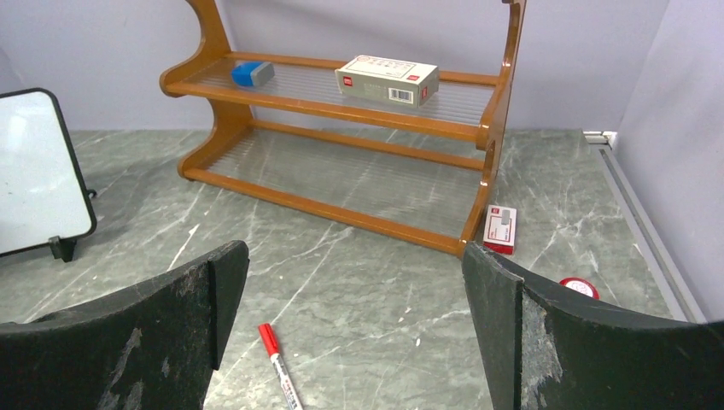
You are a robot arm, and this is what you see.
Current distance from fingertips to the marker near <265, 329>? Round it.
0.30 m
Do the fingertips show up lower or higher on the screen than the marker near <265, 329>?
higher
